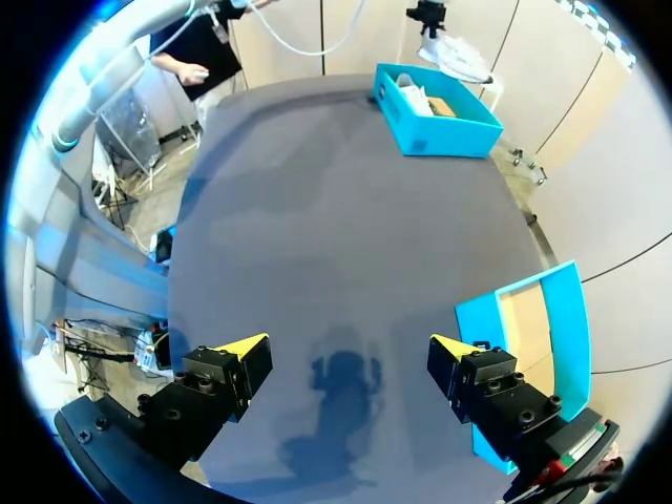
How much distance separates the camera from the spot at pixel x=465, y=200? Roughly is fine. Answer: 51 centimetres
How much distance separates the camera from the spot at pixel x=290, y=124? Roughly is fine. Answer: 59 centimetres
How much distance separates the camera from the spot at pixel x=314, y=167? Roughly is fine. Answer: 52 centimetres
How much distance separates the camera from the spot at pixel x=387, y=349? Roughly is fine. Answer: 38 centimetres
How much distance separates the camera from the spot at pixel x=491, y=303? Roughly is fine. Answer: 29 centimetres
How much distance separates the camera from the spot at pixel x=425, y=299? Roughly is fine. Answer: 42 centimetres
